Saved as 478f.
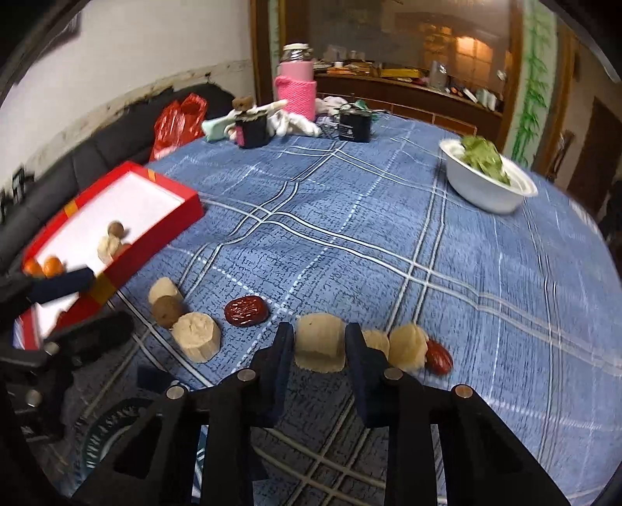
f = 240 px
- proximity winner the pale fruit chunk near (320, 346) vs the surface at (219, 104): pale fruit chunk near (320, 346)
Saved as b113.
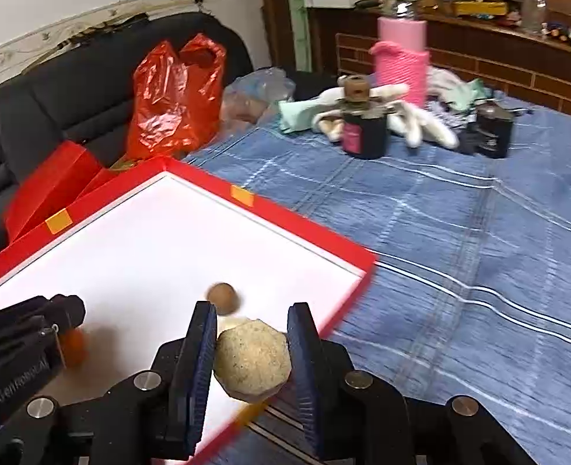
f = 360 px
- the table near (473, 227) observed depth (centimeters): 30.1
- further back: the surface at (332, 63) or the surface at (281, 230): surface at (332, 63)
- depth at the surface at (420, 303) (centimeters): 24.8
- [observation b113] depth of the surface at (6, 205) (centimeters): 81.8
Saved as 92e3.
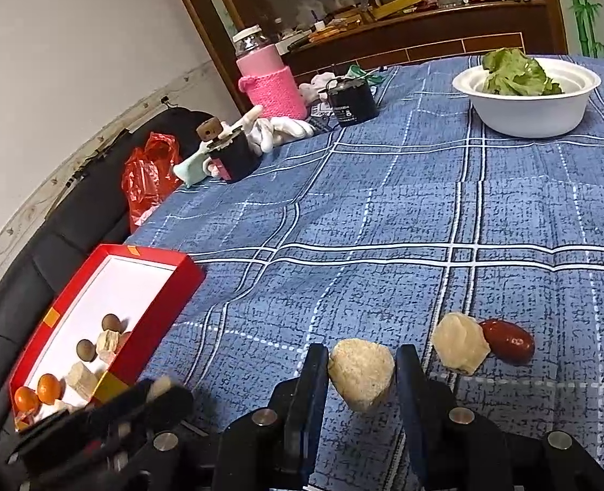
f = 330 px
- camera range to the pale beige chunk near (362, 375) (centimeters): 11.1
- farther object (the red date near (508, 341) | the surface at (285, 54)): surface at (285, 54)
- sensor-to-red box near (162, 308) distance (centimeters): 26.1
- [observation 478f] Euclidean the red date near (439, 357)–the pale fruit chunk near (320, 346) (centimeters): 7.0
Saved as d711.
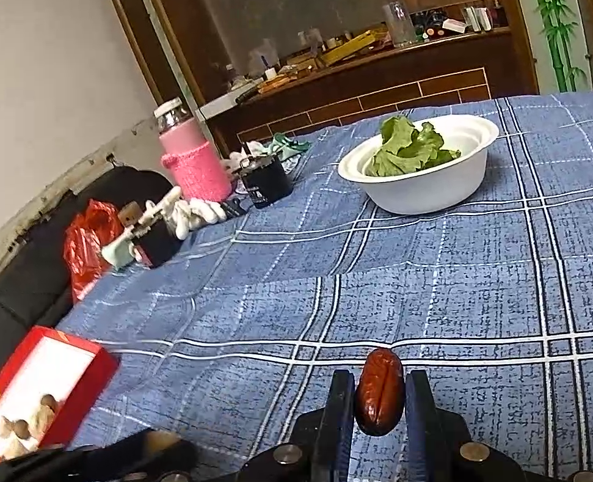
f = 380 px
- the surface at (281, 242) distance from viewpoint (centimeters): 38.9
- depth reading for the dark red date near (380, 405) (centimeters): 10.4
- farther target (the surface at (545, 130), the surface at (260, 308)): surface at (545, 130)
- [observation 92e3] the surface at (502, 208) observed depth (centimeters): 19.4
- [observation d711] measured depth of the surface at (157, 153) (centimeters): 187.4
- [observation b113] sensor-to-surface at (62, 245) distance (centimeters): 30.7
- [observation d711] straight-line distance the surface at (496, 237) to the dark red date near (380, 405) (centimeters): 19.8
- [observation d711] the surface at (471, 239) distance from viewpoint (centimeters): 26.1
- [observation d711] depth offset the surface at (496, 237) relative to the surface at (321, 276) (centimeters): -5.6
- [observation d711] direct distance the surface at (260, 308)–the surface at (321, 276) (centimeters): 5.6
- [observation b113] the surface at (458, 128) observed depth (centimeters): 43.3
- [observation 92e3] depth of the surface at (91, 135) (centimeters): 127.6
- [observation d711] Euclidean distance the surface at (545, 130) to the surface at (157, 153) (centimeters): 186.6
